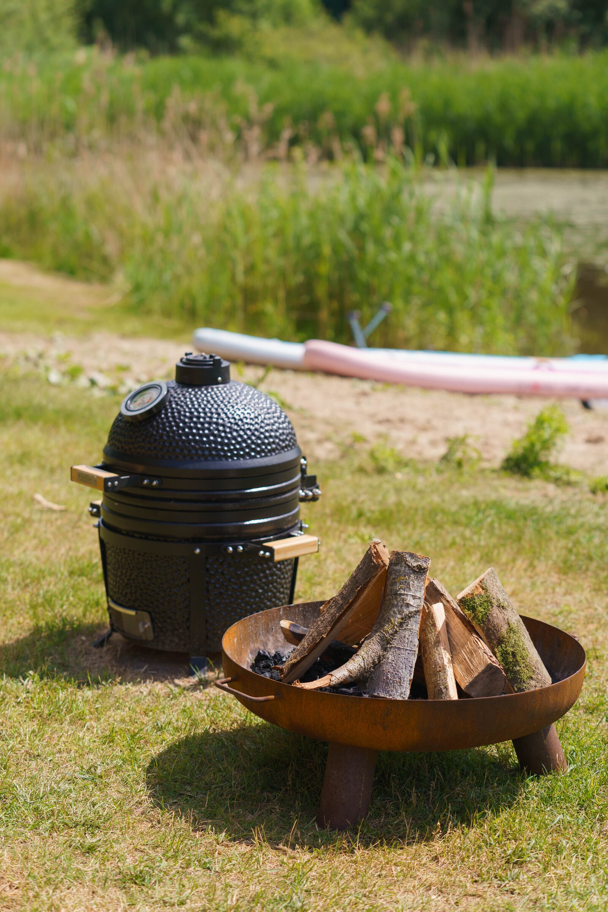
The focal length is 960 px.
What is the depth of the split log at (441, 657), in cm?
253.3
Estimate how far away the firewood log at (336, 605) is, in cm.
257.8
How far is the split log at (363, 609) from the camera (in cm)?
269.1
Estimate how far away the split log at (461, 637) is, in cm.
256.2
